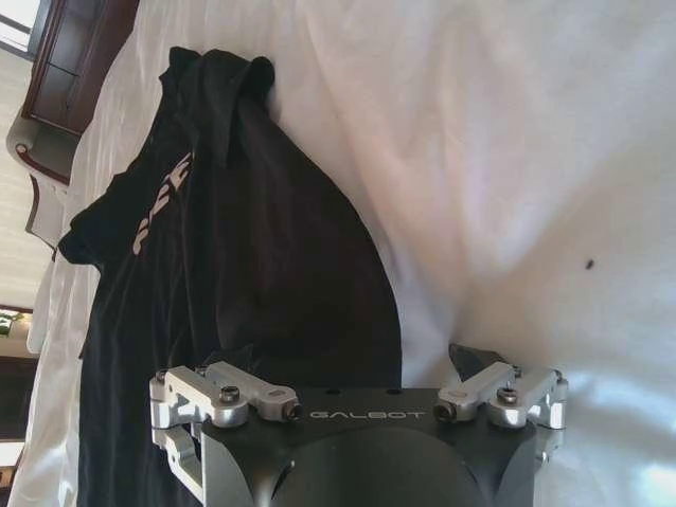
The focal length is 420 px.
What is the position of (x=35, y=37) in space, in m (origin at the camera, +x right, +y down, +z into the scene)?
(-1.993, -1.426, 2.701)

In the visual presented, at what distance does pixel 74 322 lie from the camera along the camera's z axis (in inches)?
29.46

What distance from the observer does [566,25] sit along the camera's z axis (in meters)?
0.171

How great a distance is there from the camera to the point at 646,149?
0.460 ft

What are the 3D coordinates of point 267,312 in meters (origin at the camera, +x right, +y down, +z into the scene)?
(-0.046, 0.039, 0.273)

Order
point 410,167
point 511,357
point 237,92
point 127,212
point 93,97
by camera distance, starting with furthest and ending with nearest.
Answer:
point 93,97 → point 127,212 → point 237,92 → point 410,167 → point 511,357

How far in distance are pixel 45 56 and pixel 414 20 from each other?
3.034 m

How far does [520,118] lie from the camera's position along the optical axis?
0.582 ft

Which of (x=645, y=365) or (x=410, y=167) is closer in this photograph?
(x=645, y=365)

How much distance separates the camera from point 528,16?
0.608 ft

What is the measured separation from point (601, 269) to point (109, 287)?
0.599 metres

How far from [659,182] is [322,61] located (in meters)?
0.240

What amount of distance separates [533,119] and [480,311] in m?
0.084

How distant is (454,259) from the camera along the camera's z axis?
0.188 meters

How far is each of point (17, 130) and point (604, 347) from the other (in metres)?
3.249

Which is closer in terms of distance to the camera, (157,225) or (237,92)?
(237,92)

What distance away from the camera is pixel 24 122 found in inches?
101.72

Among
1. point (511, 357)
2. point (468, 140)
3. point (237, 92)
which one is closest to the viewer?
point (511, 357)

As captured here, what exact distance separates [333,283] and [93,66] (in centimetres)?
302.6

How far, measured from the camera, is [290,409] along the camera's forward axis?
0.122 meters

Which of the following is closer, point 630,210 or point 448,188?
point 630,210

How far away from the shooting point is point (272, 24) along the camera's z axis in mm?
402

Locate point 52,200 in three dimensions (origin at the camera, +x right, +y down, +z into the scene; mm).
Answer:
(-2269, -422, 3245)
